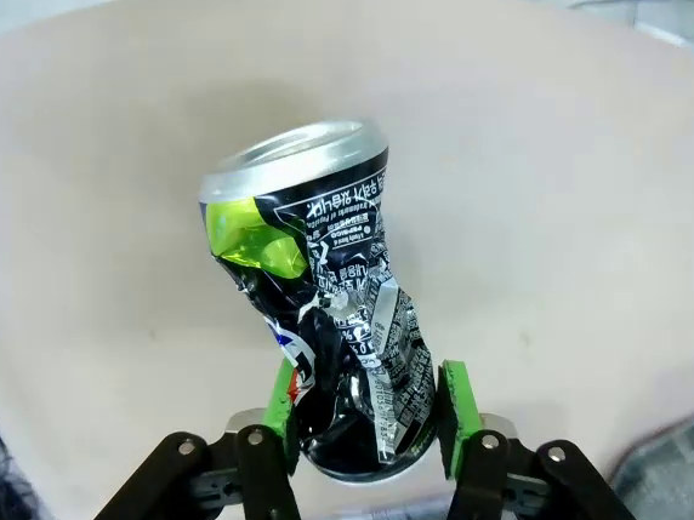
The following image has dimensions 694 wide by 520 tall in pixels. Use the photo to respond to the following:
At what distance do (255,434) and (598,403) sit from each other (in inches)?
10.57

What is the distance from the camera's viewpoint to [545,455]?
0.099 m

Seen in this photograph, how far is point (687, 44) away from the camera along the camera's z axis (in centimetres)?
16.7

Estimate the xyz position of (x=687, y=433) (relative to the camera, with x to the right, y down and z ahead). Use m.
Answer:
(0.326, 0.161, 0.306)

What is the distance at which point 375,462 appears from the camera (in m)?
0.128

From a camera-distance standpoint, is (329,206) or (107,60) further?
(107,60)

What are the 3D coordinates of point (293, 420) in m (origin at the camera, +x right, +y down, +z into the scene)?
(-0.016, 0.047, 0.122)

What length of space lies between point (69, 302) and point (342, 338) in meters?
0.143

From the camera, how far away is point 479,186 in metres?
0.187

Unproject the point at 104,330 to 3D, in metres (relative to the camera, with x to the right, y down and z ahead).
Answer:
(-0.117, 0.033, 0.188)

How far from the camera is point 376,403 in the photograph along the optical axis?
0.409 feet

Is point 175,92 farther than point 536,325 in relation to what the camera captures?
No

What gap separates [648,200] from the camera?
20.5 cm

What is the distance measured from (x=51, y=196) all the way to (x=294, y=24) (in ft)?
0.404

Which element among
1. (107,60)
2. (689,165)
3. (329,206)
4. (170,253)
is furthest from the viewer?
(689,165)

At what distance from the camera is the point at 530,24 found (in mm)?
158

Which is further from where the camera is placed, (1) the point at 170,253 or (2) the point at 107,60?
(1) the point at 170,253

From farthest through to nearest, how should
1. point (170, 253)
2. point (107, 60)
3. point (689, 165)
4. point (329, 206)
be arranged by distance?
1. point (689, 165)
2. point (170, 253)
3. point (107, 60)
4. point (329, 206)

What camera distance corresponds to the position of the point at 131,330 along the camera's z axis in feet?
0.625

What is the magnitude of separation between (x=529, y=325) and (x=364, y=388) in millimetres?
140

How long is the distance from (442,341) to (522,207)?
0.078 meters

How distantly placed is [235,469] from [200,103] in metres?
0.129

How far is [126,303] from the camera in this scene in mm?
184
